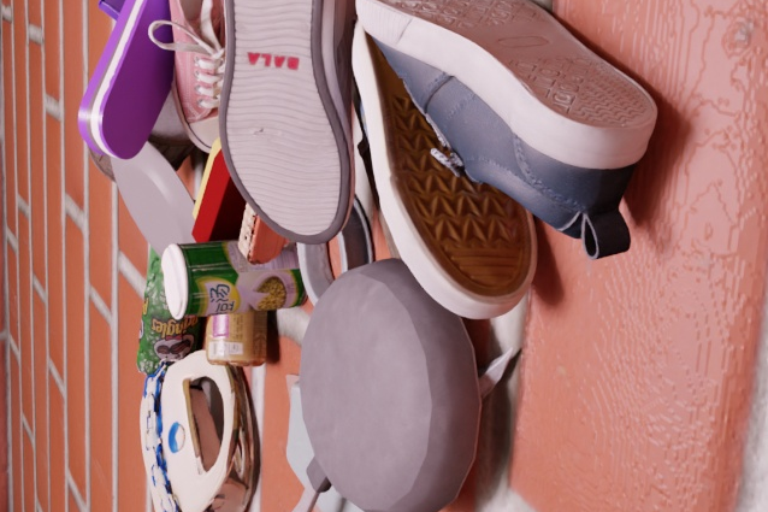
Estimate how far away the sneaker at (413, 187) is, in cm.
70.3
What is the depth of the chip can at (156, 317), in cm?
127.7
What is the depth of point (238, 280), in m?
0.962
